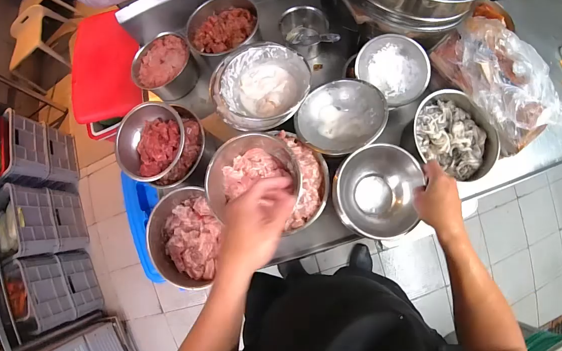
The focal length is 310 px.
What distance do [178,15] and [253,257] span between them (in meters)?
0.721

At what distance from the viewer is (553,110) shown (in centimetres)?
42.7

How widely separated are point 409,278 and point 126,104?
1.558m

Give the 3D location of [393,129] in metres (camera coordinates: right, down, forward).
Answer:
(0.264, -0.114, 0.695)

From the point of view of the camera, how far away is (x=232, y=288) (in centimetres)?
35.1

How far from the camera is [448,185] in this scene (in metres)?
0.454

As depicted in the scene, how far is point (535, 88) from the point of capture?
431 millimetres

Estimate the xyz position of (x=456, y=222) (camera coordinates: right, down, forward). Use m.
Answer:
(0.276, 0.071, 0.427)

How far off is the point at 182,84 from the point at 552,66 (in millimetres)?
1139

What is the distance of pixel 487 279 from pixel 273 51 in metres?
0.572

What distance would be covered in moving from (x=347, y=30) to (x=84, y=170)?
73.97 inches

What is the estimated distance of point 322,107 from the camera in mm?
611

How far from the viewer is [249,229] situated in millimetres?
358

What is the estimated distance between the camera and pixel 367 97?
58.3cm

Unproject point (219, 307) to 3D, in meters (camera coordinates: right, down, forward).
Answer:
(-0.080, 0.161, 0.355)

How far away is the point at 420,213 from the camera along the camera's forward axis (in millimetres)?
469

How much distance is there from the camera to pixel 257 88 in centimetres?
61.1
